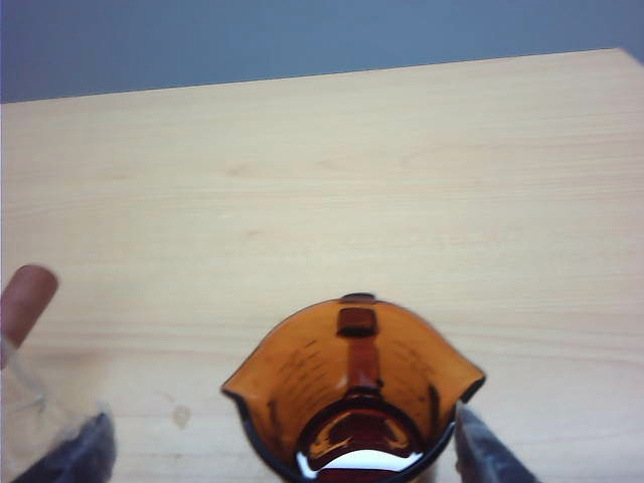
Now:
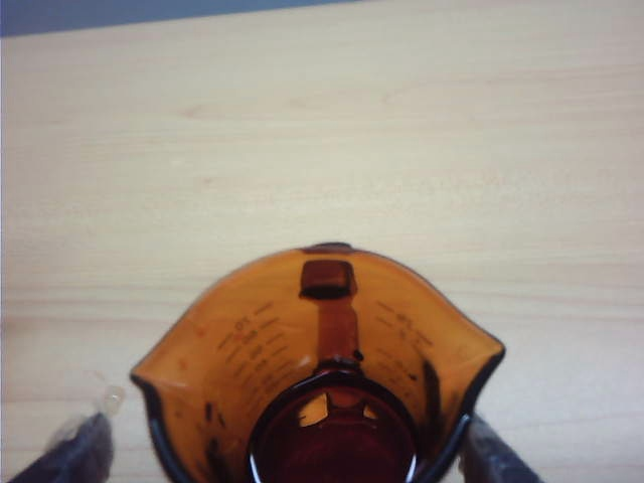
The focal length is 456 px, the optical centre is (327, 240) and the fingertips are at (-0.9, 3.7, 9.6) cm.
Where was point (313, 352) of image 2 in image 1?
[344, 379]
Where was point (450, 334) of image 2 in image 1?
[447, 365]
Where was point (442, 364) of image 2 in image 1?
[441, 388]
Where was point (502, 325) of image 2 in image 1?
[497, 363]
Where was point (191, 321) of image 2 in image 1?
[263, 351]
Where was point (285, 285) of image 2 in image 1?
[326, 326]
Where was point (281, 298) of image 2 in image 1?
[322, 336]
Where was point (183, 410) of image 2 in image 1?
[258, 414]
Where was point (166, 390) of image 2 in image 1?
[247, 400]
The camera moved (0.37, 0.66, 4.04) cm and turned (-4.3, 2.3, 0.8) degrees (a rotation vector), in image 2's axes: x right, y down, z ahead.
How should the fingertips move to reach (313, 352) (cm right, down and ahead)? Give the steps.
Match in image 1: (344, 379)
Lens distortion: small
Corrected for the turn = (344, 379) rotated by (4.3, -2.3, -0.8) degrees = (327, 342)
Parallax in x = 327 - 313 = 14 px
Pixels from centre = 327 - 327 = 0 px
Depth = (focal length · move right - pixels from centre · move ahead) / parallax = (456 · 0.37 - 0 · 4.04) / 14 = (168.72 - 0) / 14 = 168.72 / 14 = 12.1 cm
Right of the camera = (x - centre x) · depth / focal length = (313 - 327) · 12.1 / 456 = -0.4 cm
Down from the camera = (y - centre y) · depth / focal length = (352 - 240) · 12.1 / 456 = 3.0 cm
Offset = (right, down, depth) - fingertips = (-0.4, 3.0, 12.1) - (-0.9, 3.7, 9.6) = (0.5, -0.7, 2.5) cm
Would closing now pinch that exact spot? no
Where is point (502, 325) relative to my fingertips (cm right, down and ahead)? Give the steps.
Match in image 1: (497, 363)
Lens distortion: small
Corrected for the turn = (497, 363) rotated by (4.3, -2.3, -0.8) degrees = (475, 323)
Parallax in x = 475 - 502 = -27 px
Pixels from centre = 475 - 327 = 148 px
Depth = (focal length · move right - pixels from centre · move ahead) / parallax = (456 · 0.37 - 148 · 4.04) / (-27) = (168.72 - 597.92) / (-27) = -429.2 / (-27) = 15.9 cm
Right of the camera = (x - centre x) · depth / focal length = (502 - 327) · 15.9 / 456 = 6.1 cm
Down from the camera = (y - centre y) · depth / focal length = (325 - 240) · 15.9 / 456 = 3.0 cm
Offset = (right, down, depth) - fingertips = (6.1, 3.0, 15.9) - (-0.9, 3.7, 9.6) = (7.0, -0.7, 6.3) cm
Would closing now pinch that exact spot? no
